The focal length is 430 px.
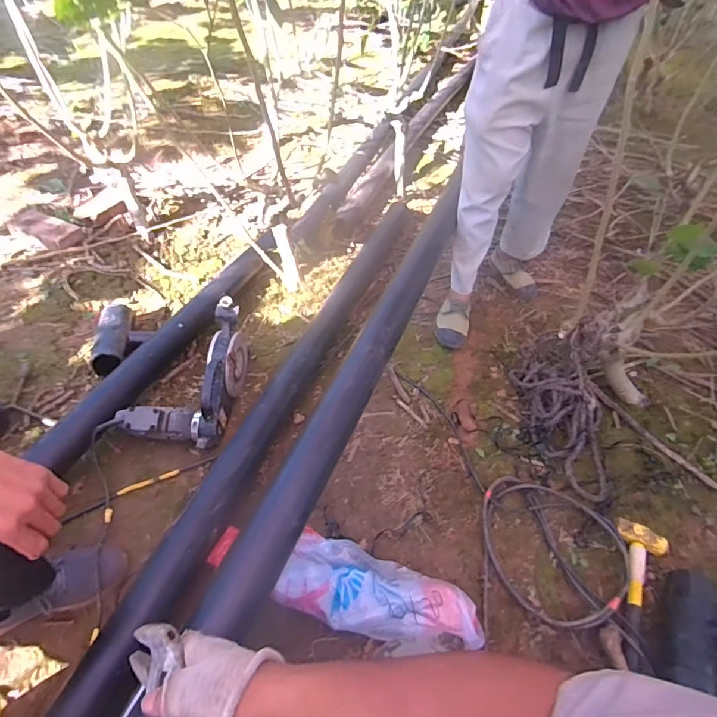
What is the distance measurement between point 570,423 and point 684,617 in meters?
0.463

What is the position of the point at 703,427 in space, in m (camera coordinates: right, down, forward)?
(1.014, 0.204, 1.263)

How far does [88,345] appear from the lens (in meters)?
1.280

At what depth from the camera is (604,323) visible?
1.209 metres

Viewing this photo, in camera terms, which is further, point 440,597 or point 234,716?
point 440,597

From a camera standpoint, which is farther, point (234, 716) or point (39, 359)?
point (39, 359)

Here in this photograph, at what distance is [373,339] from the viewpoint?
0.915 meters

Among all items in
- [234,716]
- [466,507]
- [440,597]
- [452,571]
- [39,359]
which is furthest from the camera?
[39,359]

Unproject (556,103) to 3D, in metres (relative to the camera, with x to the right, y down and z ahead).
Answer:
(0.515, -0.662, 1.116)

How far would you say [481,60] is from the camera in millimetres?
1059

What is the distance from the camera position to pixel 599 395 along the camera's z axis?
128.3cm

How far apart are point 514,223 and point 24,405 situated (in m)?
1.562

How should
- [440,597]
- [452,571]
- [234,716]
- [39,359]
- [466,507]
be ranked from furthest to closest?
[39,359]
[466,507]
[452,571]
[440,597]
[234,716]

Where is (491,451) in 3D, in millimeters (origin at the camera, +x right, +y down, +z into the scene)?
(349, 245, 1129)

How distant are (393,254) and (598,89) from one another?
0.823 meters

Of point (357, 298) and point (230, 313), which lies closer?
point (230, 313)

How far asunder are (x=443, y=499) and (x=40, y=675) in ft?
2.733

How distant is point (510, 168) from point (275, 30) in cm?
170.5

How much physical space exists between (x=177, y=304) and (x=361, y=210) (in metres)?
0.810

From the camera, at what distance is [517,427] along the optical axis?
3.908 feet

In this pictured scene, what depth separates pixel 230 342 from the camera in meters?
1.088

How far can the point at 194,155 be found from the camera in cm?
209.2

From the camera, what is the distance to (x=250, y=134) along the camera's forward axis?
2.218 m
